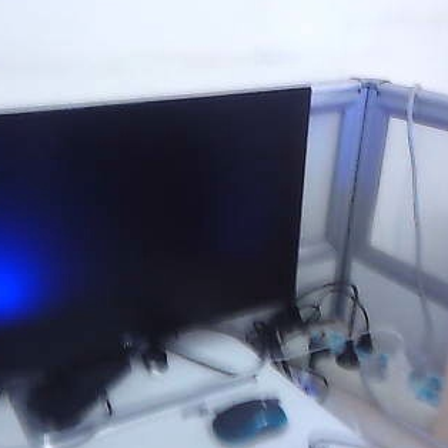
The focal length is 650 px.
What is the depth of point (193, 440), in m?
0.808
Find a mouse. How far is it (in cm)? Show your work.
Location: (251, 418)
Edges: (214, 435), (283, 408)
Apparent span = sqrt((283 - 214)^2 + (435 - 408)^2) = 74 px
True span: about 9.7 cm
Distance = focal length * true span / apparent span = 650 * 9.7 / 74 = 85.2 cm
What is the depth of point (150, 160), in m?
0.759
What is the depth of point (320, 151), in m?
1.056
